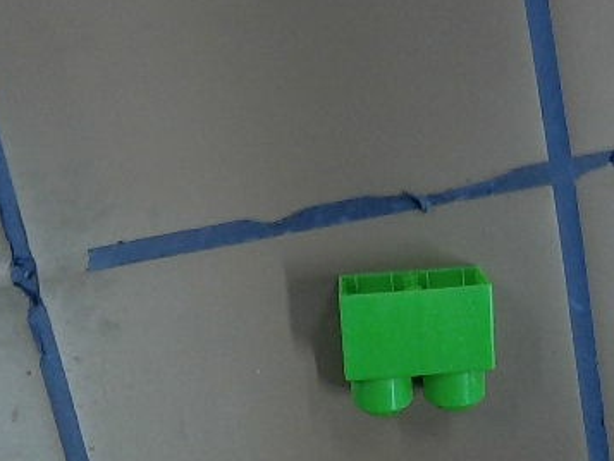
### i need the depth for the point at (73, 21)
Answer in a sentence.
Measured from the camera, the point at (73, 21) is 33 centimetres away.

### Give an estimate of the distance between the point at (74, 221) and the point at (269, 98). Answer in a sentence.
The actual distance between the point at (74, 221) and the point at (269, 98) is close to 10 centimetres.

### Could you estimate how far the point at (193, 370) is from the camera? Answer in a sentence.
From where the picture was taken, the point at (193, 370) is about 36 centimetres away.

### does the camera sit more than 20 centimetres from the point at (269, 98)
Yes.

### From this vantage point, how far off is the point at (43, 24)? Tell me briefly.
The point at (43, 24) sits 33 centimetres from the camera.

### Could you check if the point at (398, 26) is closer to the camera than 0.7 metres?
Yes.

